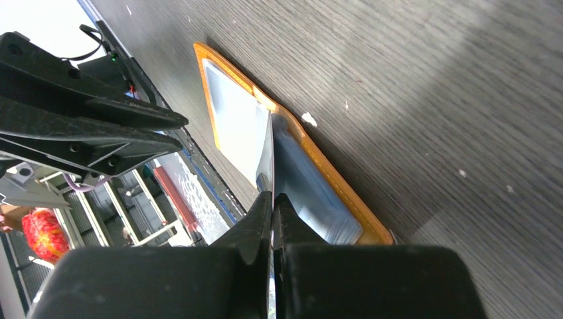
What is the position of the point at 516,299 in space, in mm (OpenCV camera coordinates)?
(74, 42, 88)

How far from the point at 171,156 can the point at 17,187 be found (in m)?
0.548

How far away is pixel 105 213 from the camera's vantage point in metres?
3.864

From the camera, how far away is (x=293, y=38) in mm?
114

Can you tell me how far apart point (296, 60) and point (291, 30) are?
0.46 inches

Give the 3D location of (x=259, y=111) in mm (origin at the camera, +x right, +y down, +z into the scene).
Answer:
(-10, -28, 158)

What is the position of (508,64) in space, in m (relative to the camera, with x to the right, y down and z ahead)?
(0.050, -0.021, 0.061)

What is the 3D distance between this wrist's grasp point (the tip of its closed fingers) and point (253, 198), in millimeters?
116

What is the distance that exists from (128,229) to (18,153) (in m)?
4.087

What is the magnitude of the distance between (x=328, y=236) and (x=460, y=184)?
0.065m

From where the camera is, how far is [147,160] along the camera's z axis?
0.229 metres

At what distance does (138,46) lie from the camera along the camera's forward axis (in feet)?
1.148

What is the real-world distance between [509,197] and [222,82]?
149 mm

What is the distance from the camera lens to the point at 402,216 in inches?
4.41

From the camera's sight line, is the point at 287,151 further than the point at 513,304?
Yes

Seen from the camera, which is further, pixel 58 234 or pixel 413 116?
pixel 58 234

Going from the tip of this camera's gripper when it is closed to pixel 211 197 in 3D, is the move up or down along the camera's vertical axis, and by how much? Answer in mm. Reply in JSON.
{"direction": "down", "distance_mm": 30}

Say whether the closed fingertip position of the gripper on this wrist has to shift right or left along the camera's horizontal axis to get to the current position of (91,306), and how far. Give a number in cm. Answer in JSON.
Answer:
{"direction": "left", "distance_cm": 1.7}

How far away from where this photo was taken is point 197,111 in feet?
0.899

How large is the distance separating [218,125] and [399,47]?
0.161 meters

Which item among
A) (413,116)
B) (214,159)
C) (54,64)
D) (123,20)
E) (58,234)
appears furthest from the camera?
(58,234)

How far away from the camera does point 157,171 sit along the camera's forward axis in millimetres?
812

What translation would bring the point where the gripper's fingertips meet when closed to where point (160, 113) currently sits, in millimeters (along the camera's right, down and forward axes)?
(-83, -54, 60)

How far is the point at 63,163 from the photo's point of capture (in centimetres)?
21.8

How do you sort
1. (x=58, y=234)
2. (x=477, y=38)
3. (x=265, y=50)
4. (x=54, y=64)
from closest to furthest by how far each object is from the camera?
(x=477, y=38), (x=265, y=50), (x=54, y=64), (x=58, y=234)

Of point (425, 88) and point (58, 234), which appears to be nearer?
point (425, 88)

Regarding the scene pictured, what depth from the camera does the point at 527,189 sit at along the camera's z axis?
0.231 ft
